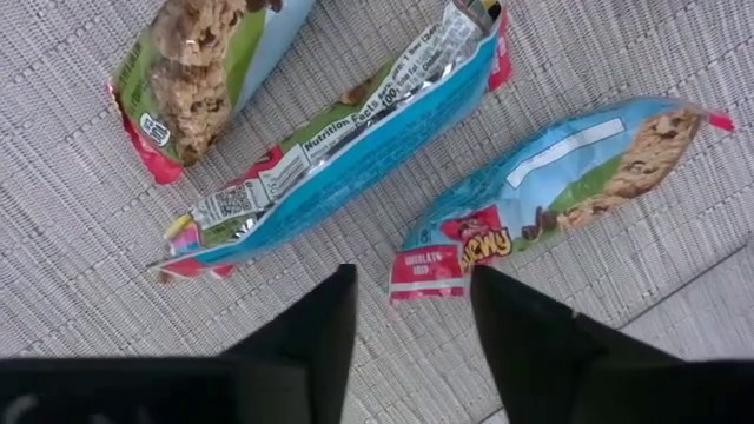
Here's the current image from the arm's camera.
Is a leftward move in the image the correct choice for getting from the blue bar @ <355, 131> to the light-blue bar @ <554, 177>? No
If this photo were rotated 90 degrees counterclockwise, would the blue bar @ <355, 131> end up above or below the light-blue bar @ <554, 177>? Below
